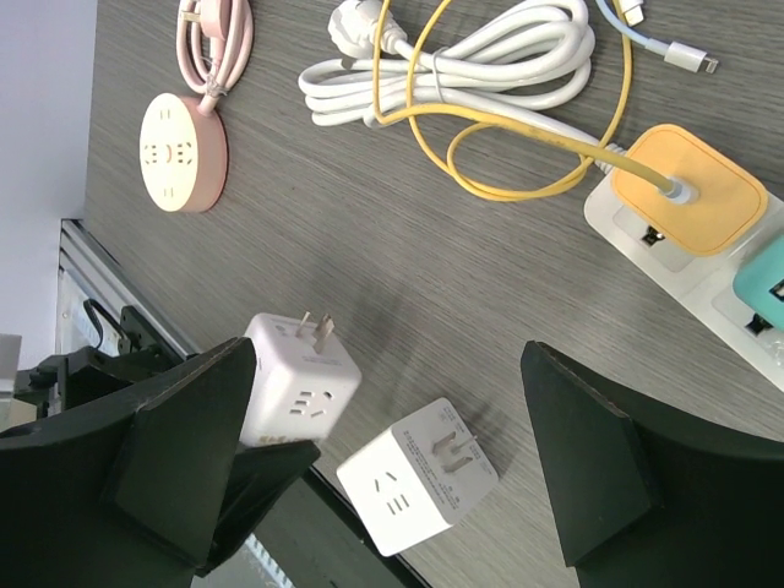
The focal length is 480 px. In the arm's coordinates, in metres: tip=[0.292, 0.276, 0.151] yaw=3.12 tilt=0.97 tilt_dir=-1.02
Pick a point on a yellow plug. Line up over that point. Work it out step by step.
Yellow plug: at (730, 202)
Spot straight below the gripper: (546, 306)
Gap right in the picture ≈ 0.083 m
Gap up in the picture ≈ 0.047 m
Picture right, in the arm's axes = (cos(yaw), sin(yaw)) = (cos(3.12), sin(3.12)) = (-1.000, 0.022)
Picture up, in the arm's axes = (-sin(yaw), cos(yaw)) = (-0.022, -1.000)
Move = gap right × picture right + gap up × picture up = 0.083 × (-1.000, 0.022) + 0.047 × (-0.022, -1.000) = (-0.084, -0.045) m
Goal = tip + move = (0.292, 0.276) + (-0.084, -0.045) = (0.208, 0.231) m
Distance to move = √((-0.084)² + (-0.045)²) = 0.095 m
Lined up already (within 0.02 m)? 0.095 ≥ 0.02, so no
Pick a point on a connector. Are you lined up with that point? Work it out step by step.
Connector: at (355, 18)
Spot straight below the gripper: (546, 306)
Gap right in the picture ≈ -0.100 m
Gap up in the picture ≈ 0.159 m
Picture right, in the arm's axes = (cos(yaw), sin(yaw)) = (cos(3.12), sin(3.12)) = (-1.000, 0.022)
Picture up, in the arm's axes = (-sin(yaw), cos(yaw)) = (-0.022, -1.000)
Move = gap right × picture right + gap up × picture up = -0.100 × (-1.000, 0.022) + 0.159 × (-0.022, -1.000) = (0.097, -0.161) m
Goal = tip + move = (0.292, 0.276) + (0.097, -0.161) = (0.389, 0.115) m
Distance to move = √(0.097² + (-0.161)²) = 0.188 m
Lined up (within 0.02 m)? 0.188 ≥ 0.02, so no
